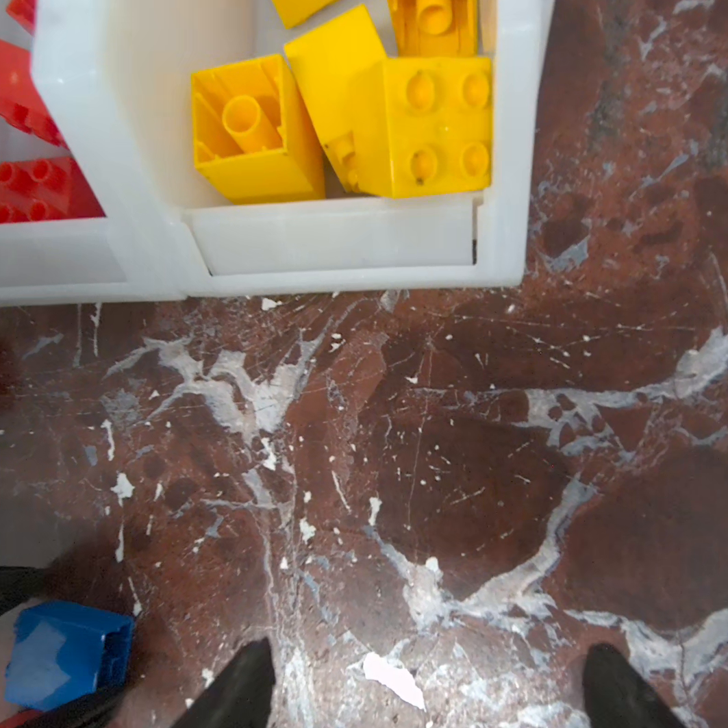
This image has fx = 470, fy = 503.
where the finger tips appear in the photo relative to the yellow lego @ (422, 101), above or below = below
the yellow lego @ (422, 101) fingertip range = 12.8cm
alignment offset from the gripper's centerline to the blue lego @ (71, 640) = 13.1cm left / 6.8cm down
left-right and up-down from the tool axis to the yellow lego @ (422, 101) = 0.2cm right / 9.8cm up
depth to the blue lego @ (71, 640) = 17.5cm
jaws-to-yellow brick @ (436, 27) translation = 0.8cm right / 12.5cm up / 15.1cm forward
